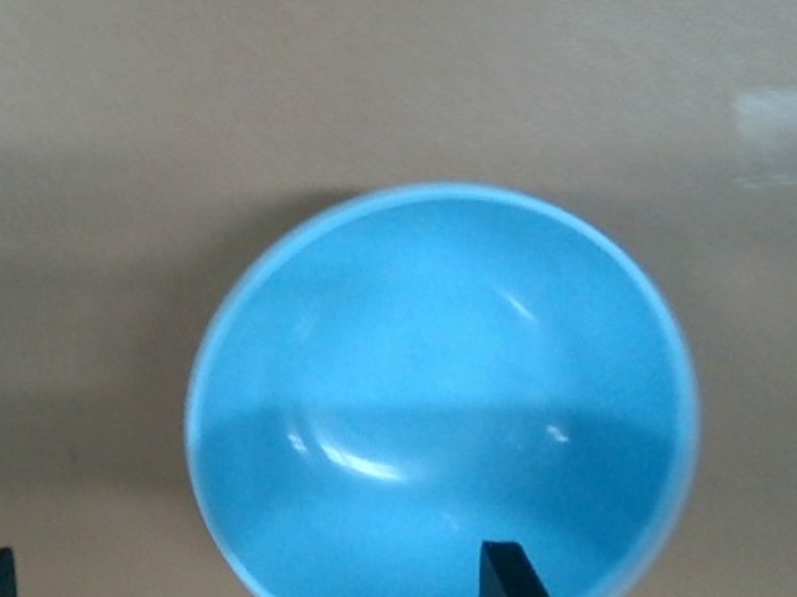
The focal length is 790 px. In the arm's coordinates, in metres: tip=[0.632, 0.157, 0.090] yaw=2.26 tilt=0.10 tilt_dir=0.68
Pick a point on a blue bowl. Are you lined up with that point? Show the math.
Blue bowl: pixel (446, 367)
Where the gripper would land: (267, 422)
Gap right in the image ≈ 0.057 m
Gap up in the image ≈ 0.010 m
Image right, in the arm's axes = (cos(yaw), sin(yaw)) = (cos(2.26), sin(2.26)) = (-0.636, 0.772)
Image up, in the arm's axes = (-sin(yaw), cos(yaw)) = (-0.772, -0.636)
Move = gap right * image right + gap up * image up = 0.057 * (-0.636, 0.772) + 0.010 * (-0.772, -0.636) = (-0.044, 0.038) m
Goal = tip + move = (0.632, 0.157) + (-0.044, 0.038) = (0.588, 0.195) m
Length of the move = sqrt((-0.044)^2 + 0.038^2) = 0.058 m
Lined up (within 0.02 m)? 0.058 >= 0.02, so no
